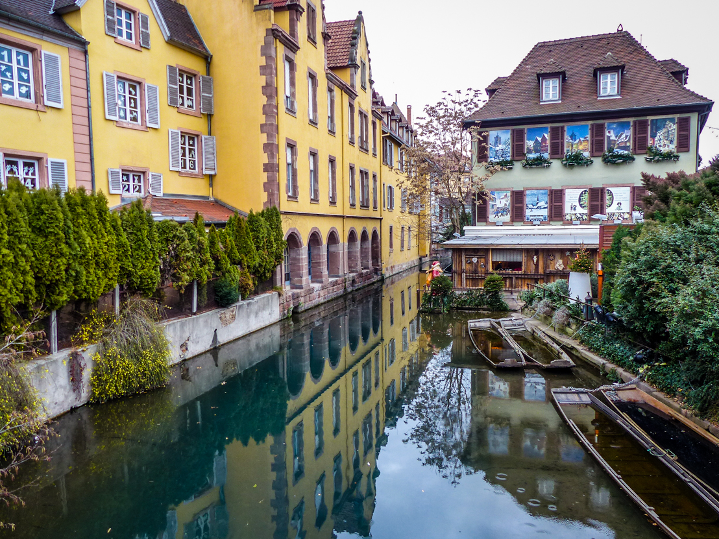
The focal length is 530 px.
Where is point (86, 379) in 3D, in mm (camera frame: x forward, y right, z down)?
(10148, -5185, 2084)

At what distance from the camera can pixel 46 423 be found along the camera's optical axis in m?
9.02

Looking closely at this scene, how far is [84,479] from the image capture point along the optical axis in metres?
7.49

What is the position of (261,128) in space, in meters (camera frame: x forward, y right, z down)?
(19.70, -3.60, -5.19)

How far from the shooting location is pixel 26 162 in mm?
14375

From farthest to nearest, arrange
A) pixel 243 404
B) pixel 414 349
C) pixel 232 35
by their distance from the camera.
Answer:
pixel 232 35
pixel 414 349
pixel 243 404

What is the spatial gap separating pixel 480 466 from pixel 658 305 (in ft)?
15.0

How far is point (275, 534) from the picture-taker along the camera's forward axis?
248 inches

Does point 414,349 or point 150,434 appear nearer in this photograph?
point 150,434

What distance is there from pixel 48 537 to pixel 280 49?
17.9 metres

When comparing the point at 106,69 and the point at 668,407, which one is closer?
the point at 668,407

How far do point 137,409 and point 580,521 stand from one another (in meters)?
7.80

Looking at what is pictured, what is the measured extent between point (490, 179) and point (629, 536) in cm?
2214

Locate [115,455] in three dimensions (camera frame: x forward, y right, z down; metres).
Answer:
(8.26, -3.78, 2.88)

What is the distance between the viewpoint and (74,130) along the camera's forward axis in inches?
603

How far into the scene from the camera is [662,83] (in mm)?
24703

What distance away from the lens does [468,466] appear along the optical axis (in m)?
7.97

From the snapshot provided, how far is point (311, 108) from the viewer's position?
23.5 m

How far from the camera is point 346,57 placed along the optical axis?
29.2 metres

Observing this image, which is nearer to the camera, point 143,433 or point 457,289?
point 143,433

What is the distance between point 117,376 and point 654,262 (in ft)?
34.7

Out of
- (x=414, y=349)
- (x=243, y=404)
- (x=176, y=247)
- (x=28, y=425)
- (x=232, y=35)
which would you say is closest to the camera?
(x=28, y=425)

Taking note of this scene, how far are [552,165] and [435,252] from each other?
29.0m
